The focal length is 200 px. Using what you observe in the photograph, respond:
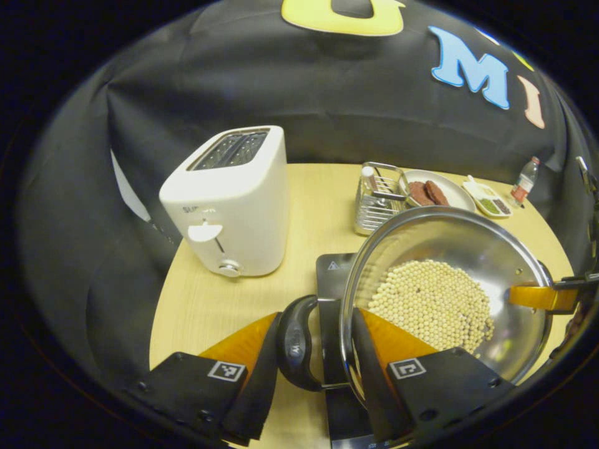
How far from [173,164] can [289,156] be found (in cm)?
35.9

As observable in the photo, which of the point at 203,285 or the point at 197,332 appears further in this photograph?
the point at 203,285

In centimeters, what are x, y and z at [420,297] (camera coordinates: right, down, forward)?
(12.9, 9.0, 17.3)

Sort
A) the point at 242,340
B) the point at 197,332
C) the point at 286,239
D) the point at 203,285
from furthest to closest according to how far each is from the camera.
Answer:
the point at 286,239, the point at 203,285, the point at 197,332, the point at 242,340

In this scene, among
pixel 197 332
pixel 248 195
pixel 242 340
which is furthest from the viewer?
pixel 197 332

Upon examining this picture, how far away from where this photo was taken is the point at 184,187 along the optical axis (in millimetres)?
187

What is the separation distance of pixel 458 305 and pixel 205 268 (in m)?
0.38

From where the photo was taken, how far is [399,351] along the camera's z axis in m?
0.07

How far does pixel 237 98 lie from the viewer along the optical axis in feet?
1.21

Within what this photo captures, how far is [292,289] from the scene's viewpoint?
0.28 meters

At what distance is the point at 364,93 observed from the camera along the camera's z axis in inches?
14.01

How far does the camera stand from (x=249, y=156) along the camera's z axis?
245mm

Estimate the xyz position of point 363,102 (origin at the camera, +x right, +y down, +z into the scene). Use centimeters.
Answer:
(14.6, -33.3, 37.5)

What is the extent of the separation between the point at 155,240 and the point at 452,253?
68.9 centimetres

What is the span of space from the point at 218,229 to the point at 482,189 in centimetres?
71.4

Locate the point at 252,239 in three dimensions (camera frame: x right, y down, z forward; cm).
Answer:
(-5.5, 2.0, 22.9)

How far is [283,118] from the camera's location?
423mm

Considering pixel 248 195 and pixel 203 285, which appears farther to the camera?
pixel 203 285

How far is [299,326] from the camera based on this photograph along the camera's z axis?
0.11 meters

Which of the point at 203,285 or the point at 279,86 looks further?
the point at 279,86

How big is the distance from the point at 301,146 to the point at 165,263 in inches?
20.22

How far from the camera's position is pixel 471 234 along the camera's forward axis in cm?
18.5

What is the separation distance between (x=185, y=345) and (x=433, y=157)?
773mm
